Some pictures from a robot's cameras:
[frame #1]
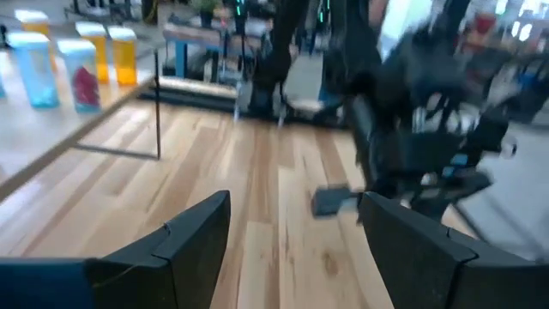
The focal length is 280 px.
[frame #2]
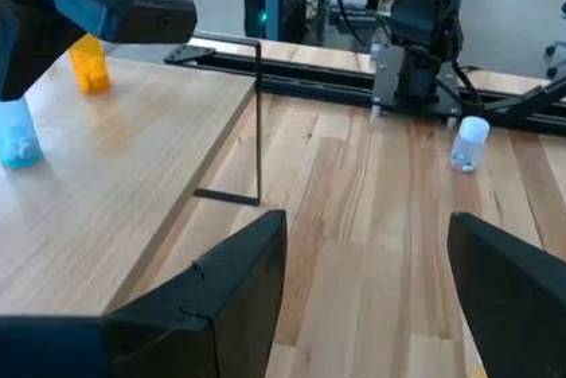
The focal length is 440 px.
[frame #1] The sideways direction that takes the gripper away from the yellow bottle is right.
